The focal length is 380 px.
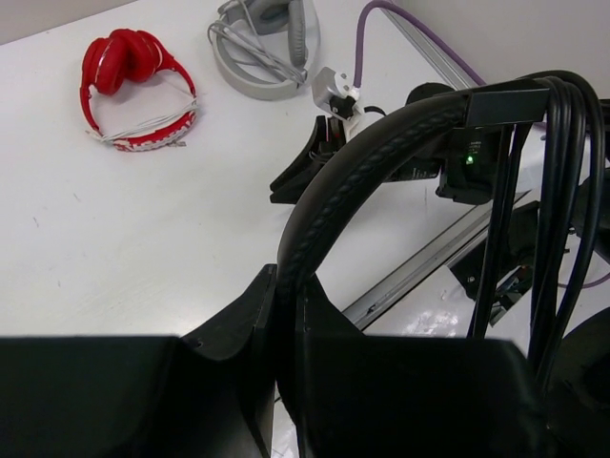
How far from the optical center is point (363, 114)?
38.2 centimetres

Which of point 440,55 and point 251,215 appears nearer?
point 251,215

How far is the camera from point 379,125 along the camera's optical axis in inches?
4.16

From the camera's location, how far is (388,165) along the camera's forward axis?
0.10 meters

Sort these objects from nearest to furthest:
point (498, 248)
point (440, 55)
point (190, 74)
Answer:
point (498, 248) → point (190, 74) → point (440, 55)

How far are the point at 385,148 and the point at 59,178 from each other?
2.037 ft

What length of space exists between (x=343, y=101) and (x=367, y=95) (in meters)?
0.41

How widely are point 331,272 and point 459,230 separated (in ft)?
0.85

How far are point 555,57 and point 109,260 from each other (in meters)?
0.85

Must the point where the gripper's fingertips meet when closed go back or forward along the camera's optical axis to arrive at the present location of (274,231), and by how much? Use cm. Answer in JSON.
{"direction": "forward", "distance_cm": 46.2}

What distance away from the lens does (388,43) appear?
79.9cm

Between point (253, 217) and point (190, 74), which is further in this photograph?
point (190, 74)

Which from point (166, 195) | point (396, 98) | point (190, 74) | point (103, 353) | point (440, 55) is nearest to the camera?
point (103, 353)

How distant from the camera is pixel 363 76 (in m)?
0.76

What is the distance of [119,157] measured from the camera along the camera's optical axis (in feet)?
1.97

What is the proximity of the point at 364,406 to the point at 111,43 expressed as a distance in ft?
2.26

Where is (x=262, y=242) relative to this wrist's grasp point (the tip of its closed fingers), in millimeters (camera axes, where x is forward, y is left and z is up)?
(452, 62, 0)

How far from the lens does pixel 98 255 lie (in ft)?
1.79

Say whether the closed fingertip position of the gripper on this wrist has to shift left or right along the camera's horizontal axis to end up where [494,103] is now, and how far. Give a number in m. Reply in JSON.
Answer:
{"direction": "right", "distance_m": 0.057}

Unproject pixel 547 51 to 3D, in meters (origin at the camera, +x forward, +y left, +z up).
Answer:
(0.691, -0.453, 0.338)

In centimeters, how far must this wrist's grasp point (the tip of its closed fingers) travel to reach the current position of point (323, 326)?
6.6

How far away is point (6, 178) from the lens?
0.56 m

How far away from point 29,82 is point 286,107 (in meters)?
0.43

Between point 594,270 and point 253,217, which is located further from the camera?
point 594,270

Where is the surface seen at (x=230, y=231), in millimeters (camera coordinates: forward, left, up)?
(598, 119, 2)

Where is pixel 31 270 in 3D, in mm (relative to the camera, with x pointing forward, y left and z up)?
(523, 386, -54)

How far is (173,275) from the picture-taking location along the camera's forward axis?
1.834 ft
